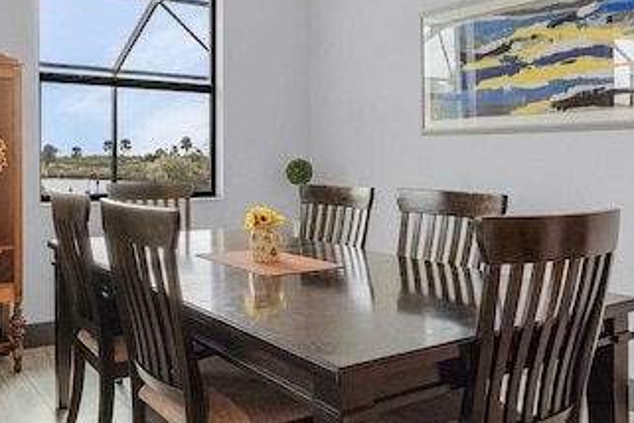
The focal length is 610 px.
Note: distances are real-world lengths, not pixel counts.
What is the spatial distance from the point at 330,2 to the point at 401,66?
92 cm

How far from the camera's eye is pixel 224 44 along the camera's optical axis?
440cm

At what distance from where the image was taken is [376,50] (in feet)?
14.0

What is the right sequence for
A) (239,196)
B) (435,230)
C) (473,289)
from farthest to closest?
(239,196)
(435,230)
(473,289)

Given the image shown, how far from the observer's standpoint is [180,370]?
155 centimetres

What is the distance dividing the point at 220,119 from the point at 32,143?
1407 mm

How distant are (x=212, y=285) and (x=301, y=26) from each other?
11.1 feet

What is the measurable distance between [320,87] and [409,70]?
0.89 meters

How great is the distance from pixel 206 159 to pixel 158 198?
1334mm

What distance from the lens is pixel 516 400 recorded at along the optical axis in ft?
4.89

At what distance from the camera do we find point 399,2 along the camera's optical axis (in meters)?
4.08

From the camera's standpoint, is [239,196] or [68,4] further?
[239,196]

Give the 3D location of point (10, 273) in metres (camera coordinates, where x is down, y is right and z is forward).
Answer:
(0.33, -1.62, 3.08)

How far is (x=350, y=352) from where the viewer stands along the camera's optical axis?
128 cm

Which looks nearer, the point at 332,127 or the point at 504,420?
the point at 504,420

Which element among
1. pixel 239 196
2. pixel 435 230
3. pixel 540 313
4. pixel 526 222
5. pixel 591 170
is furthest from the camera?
pixel 239 196

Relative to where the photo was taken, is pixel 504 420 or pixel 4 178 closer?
pixel 504 420

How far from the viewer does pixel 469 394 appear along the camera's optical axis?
4.63 feet

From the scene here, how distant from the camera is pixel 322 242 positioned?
9.45ft

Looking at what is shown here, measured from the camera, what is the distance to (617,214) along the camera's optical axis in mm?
1519

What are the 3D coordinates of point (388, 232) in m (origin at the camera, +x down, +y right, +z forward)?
(0.13, 0.45, 4.24)

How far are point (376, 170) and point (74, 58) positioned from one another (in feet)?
7.13

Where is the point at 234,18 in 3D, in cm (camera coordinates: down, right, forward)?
(-142, -62, 443)
